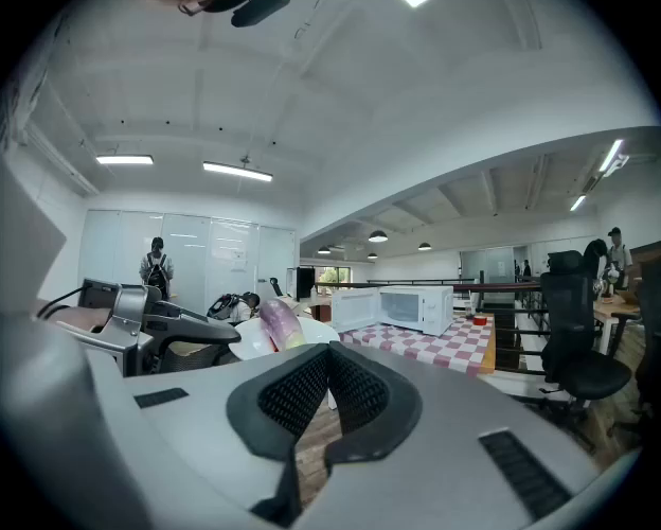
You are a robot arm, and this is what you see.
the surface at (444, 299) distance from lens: 73.0 centimetres
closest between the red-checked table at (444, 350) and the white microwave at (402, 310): The red-checked table
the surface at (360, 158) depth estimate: 246.9 centimetres
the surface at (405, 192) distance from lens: 183.8 centimetres
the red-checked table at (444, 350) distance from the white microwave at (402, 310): 39.1 centimetres
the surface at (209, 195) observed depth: 299.2 centimetres
